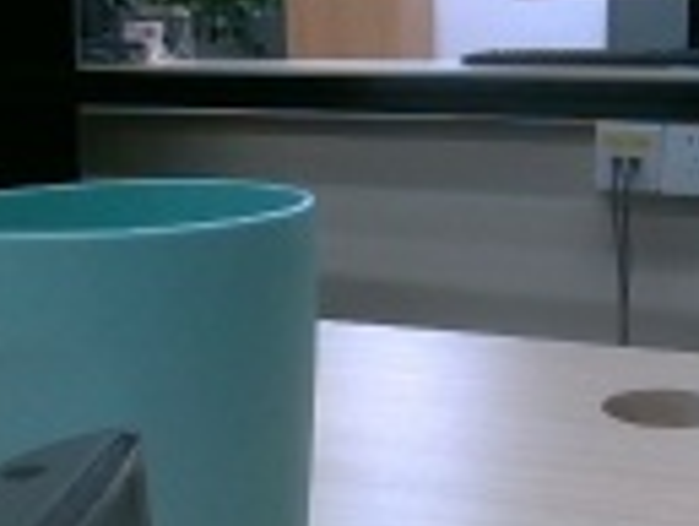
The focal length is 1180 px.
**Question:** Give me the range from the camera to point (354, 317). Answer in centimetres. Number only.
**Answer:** 167.6

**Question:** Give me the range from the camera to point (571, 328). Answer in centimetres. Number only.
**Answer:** 152.5

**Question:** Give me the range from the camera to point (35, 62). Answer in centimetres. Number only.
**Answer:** 152.3

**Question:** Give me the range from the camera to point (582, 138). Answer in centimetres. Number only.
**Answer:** 147.6

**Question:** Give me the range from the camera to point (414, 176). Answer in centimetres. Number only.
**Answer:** 158.7

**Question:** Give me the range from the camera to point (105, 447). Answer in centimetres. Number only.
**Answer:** 9.7

